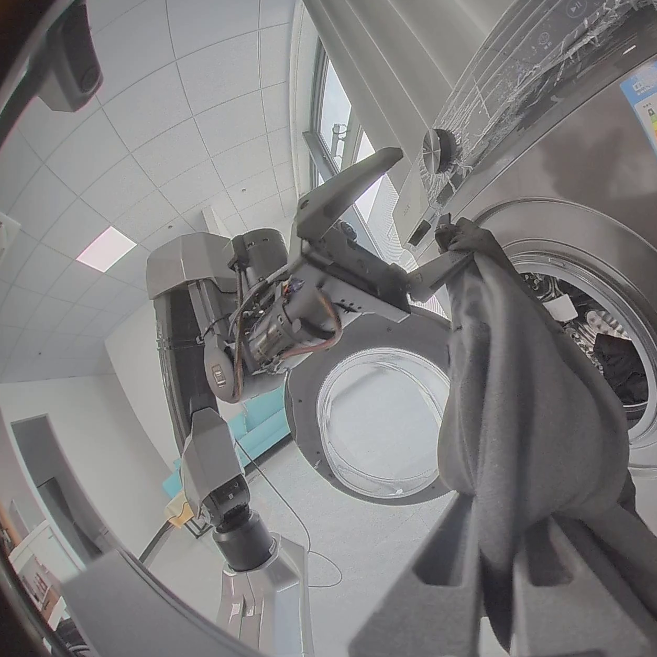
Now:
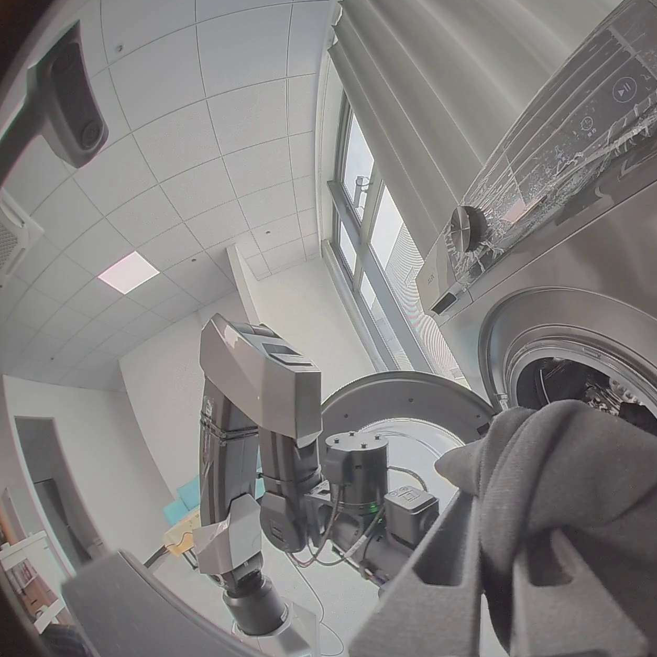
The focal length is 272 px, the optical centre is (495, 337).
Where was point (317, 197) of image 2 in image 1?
[293, 150]
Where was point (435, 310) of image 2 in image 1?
[412, 242]
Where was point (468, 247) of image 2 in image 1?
[439, 168]
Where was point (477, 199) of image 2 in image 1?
[447, 122]
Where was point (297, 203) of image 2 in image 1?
[273, 157]
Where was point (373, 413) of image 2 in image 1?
[353, 345]
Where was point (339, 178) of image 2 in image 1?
[315, 128]
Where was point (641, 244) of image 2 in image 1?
[596, 146]
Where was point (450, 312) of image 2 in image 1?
[426, 241]
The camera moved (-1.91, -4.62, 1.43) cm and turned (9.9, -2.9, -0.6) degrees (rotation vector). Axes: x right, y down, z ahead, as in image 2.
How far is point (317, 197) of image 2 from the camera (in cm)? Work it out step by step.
Same point in image 1: (293, 150)
Lens distortion: too large to triangulate
Depth ≈ 255.5 cm
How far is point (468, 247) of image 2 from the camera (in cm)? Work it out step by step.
Same point in image 1: (439, 168)
Lens distortion: too large to triangulate
Depth ≈ 32.1 cm
